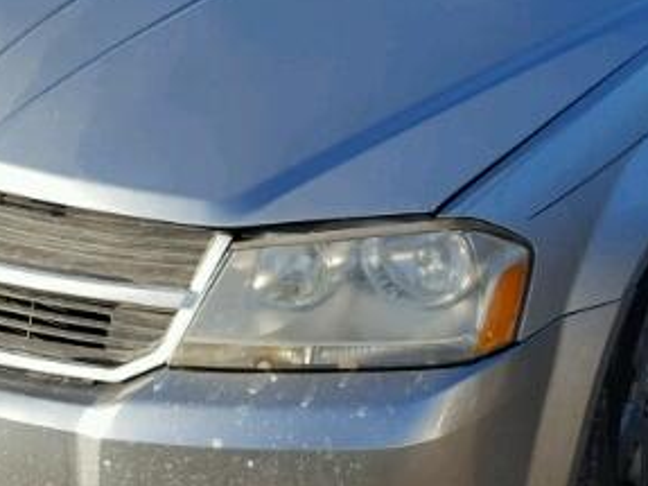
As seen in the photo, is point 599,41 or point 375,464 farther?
point 599,41

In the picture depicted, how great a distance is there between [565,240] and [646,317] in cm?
43

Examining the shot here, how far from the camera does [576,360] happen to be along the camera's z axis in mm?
2684

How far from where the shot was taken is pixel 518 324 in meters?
2.58

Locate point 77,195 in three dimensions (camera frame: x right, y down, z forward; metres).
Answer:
(-0.39, -0.08, 2.58)

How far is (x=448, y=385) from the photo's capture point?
2517 mm

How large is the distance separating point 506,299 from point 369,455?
1.10 ft

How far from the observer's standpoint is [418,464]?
8.21 feet

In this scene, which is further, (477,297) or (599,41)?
(599,41)

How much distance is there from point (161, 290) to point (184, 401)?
18 centimetres

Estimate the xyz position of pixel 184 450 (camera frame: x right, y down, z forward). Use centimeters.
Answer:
(-21, 32, 248)

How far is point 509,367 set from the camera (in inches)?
101

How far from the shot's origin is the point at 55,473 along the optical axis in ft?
8.33

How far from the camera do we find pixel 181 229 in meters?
2.58

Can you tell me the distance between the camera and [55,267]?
2.60 metres

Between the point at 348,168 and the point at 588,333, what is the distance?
0.49 m

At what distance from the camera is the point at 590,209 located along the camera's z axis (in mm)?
2726

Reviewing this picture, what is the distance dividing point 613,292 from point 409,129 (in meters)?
0.44

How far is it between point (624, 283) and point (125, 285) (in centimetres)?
85

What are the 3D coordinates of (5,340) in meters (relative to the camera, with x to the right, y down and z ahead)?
(-0.52, 0.16, 2.65)
